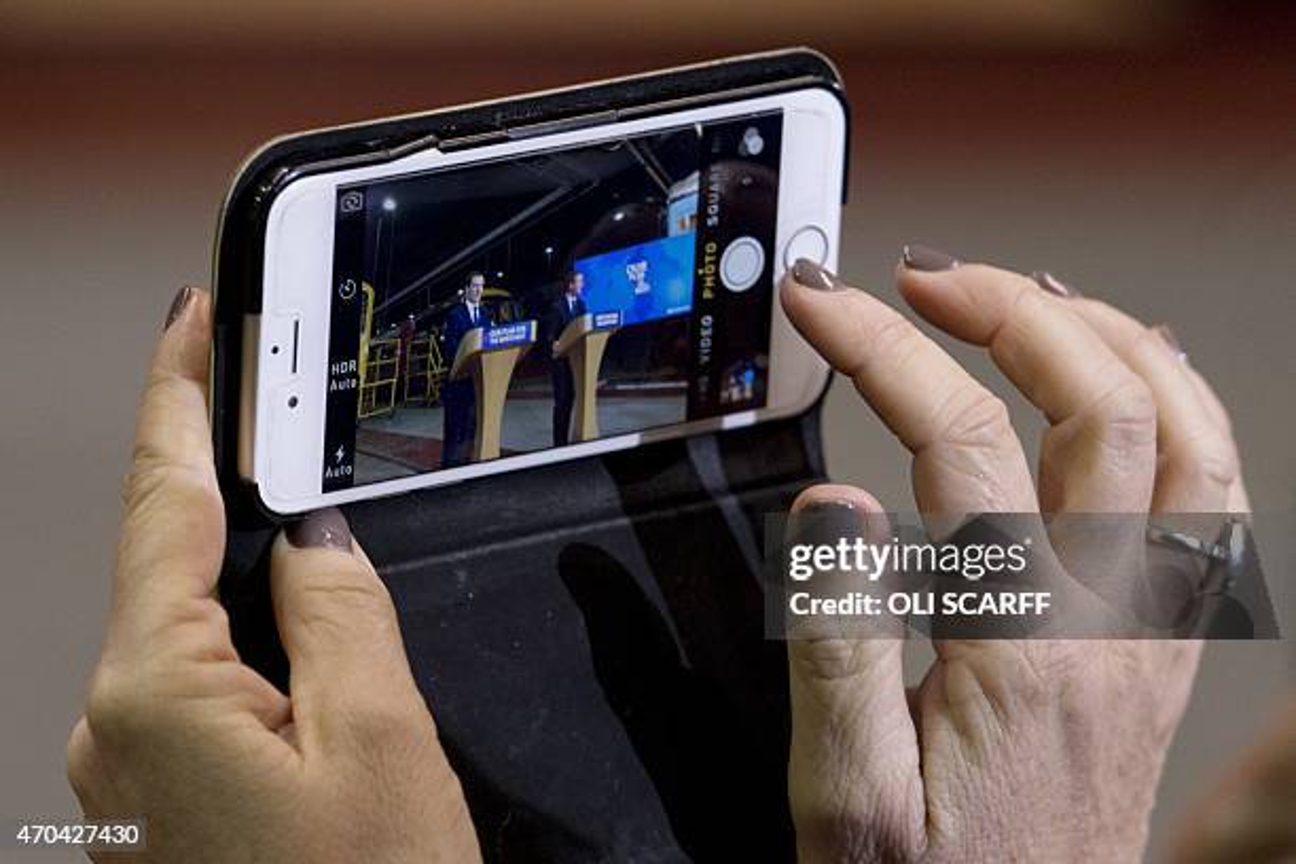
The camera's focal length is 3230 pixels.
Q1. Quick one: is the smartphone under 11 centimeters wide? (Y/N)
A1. Y

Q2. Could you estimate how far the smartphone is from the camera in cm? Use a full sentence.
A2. As far as I can tell, the smartphone is 67.8 centimeters from the camera.

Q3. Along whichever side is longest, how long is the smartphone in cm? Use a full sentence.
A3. The actual length of the smartphone is close to 13.1 centimeters.

